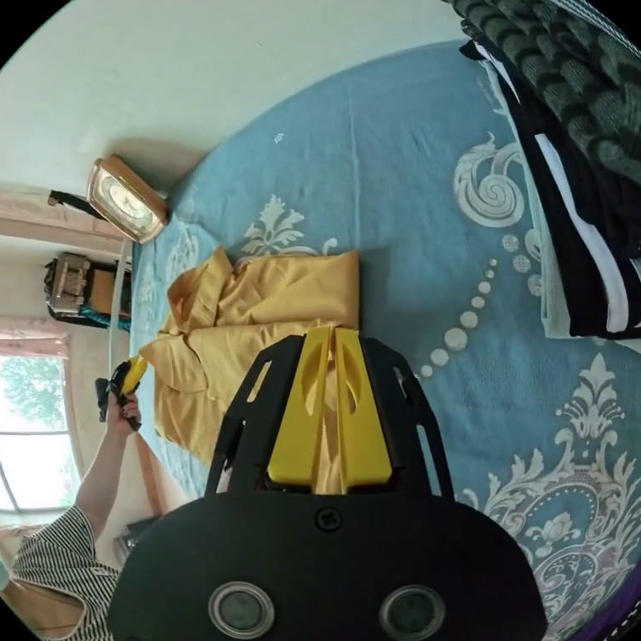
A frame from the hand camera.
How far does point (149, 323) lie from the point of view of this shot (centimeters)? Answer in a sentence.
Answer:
Seen from the camera, point (149, 323) lies at a depth of 73.8 cm.
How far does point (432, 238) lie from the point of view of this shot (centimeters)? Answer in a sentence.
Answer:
Seen from the camera, point (432, 238) lies at a depth of 20.9 cm.
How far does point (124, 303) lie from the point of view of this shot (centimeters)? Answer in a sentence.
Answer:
Seen from the camera, point (124, 303) lies at a depth of 201.4 cm.
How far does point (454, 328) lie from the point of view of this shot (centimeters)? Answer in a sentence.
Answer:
Seen from the camera, point (454, 328) lies at a depth of 19.0 cm.
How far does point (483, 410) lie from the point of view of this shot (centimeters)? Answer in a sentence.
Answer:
Seen from the camera, point (483, 410) lies at a depth of 16.4 cm.
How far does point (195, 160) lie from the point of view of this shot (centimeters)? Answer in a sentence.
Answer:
Seen from the camera, point (195, 160) lies at a depth of 62.5 cm.
